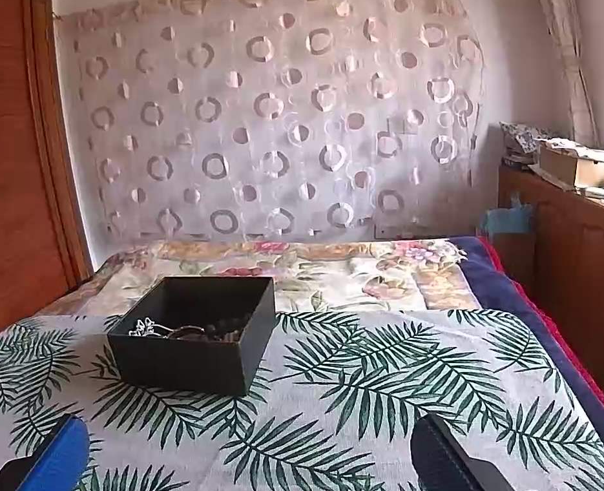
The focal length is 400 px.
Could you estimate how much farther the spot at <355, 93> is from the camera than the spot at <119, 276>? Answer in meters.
About 0.76 meters
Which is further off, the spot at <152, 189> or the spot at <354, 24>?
The spot at <152, 189>
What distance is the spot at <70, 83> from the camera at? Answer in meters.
About 1.97 meters
